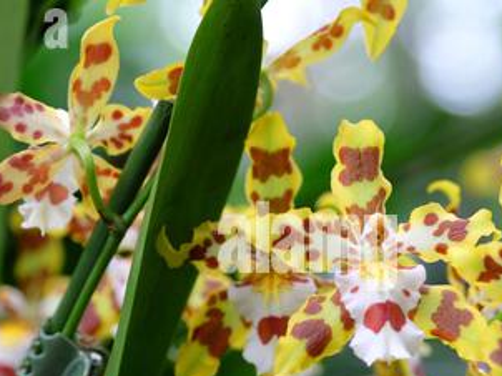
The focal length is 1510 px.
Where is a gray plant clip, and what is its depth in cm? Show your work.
Position in the image: (60, 368)
Edge pixels: (22, 363), (102, 373)
Span in the image = √((102 - 22)² + (373 - 363)²) = 81 px
Physical span ≈ 2.2 cm
Distance from the camera = focal length · physical span / span in the image = 1510 · 2.2 / 81 = 41.0 cm
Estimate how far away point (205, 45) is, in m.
0.380
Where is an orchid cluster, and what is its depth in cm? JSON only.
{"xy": [391, 293], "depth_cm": 39.0}
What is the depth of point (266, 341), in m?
0.412
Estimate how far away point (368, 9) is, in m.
0.427
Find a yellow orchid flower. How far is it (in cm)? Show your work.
Position in the image: (383, 270)
Edge pixels: (373, 363), (379, 130)
Span in the image = √((379 - 373)² + (363 - 130)²) = 233 px
Physical span ≈ 6.1 cm
Distance from the camera = focal length · physical span / span in the image = 1510 · 6.1 / 233 = 39.5 cm
